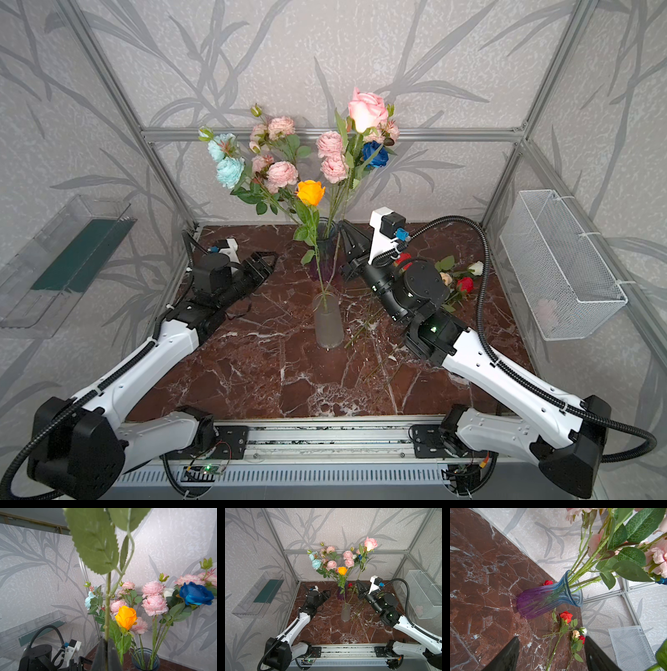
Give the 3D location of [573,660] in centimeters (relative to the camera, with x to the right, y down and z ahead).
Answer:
(8.7, 38.9, 54.4)

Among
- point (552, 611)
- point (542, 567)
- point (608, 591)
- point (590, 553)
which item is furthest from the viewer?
point (608, 591)

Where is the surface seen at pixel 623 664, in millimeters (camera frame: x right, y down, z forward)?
(401, 438, 605)

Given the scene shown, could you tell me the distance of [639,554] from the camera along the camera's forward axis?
0.495 feet

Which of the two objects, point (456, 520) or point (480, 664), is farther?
point (456, 520)

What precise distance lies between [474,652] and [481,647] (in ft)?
0.047

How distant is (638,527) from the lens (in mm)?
138

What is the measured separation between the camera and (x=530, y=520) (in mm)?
369

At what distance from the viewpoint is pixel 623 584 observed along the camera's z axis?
0.680 m

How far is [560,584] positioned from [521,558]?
0.924 ft

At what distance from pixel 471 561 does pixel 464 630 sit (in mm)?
175

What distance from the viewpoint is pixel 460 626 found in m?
0.195

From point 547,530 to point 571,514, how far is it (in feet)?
0.943

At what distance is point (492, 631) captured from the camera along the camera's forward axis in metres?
0.245

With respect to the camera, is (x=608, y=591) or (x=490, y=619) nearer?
(x=490, y=619)

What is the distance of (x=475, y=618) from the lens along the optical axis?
0.725ft

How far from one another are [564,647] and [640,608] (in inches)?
23.96

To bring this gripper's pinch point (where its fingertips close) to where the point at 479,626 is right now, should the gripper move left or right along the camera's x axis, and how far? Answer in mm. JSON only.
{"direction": "left", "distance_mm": 200}

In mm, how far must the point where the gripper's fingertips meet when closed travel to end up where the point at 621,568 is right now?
146

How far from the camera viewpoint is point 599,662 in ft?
0.215

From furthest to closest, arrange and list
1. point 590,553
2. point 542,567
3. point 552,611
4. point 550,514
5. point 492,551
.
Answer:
1. point 542,567
2. point 552,611
3. point 550,514
4. point 492,551
5. point 590,553

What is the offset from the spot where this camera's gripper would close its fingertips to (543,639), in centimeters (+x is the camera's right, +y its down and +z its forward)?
(-6.1, 15.1, 29.8)

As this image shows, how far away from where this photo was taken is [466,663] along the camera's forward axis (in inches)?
7.39

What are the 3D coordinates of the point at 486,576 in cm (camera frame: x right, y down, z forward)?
(-22.9, -4.0, 27.0)

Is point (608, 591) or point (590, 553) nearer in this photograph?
point (590, 553)

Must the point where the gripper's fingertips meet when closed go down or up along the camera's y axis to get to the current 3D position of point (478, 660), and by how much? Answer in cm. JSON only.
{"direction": "down", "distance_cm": 11.0}

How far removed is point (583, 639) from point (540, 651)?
367 mm
